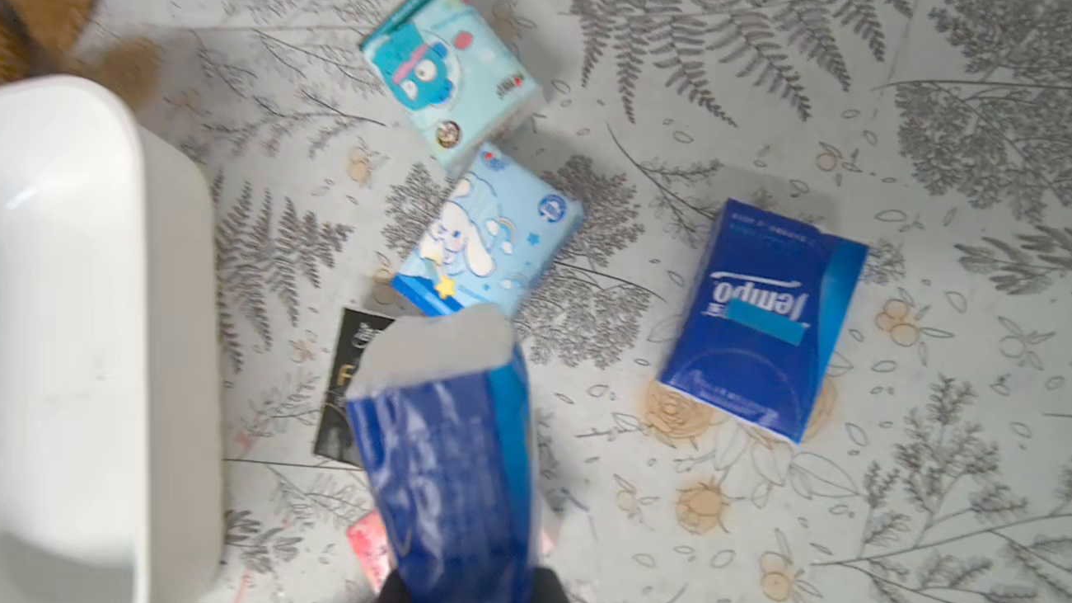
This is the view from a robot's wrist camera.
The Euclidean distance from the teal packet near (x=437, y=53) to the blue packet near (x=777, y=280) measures 16cm.
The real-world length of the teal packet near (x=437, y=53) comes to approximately 7cm.
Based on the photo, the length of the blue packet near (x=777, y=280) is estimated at 7cm.
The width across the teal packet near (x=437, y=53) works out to 5cm.
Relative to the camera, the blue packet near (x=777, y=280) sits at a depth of 21cm.
